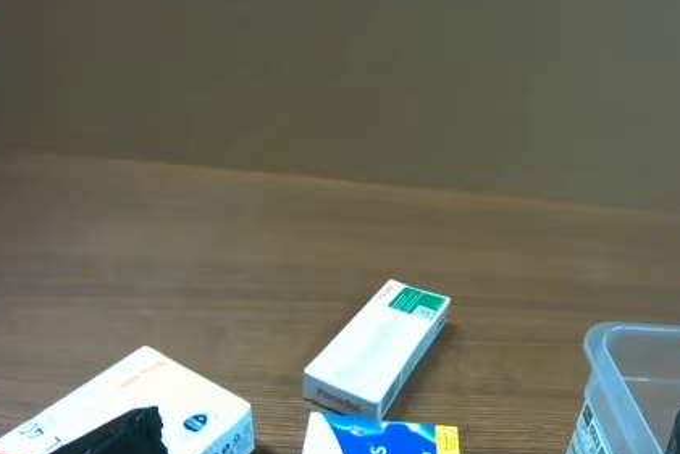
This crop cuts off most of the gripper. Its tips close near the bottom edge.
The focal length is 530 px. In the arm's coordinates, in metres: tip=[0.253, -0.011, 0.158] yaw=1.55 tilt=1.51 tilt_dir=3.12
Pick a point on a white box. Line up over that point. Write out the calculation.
White box: pixel (356, 377)
Where the gripper would land: below the image
Gap right in the image ~ -0.017 m
Gap up in the image ~ 0.162 m
Image right, in the arm's axes = (cos(yaw), sin(yaw)) = (cos(1.55), sin(1.55)) = (0.021, 1.000)
Image up, in the arm's axes = (-sin(yaw), cos(yaw)) = (-1.000, 0.021)
Move = gap right * image right + gap up * image up = -0.017 * (0.021, 1.000) + 0.162 * (-1.000, 0.021) = (-0.162, -0.014) m
Goal = tip + move = (0.253, -0.011) + (-0.162, -0.014) = (0.091, -0.025) m
Distance to move = sqrt((-0.162)**2 + (-0.014)**2) = 0.163 m
Lined up to begin with (within 0.02 m)? 0.163 >= 0.02, so no
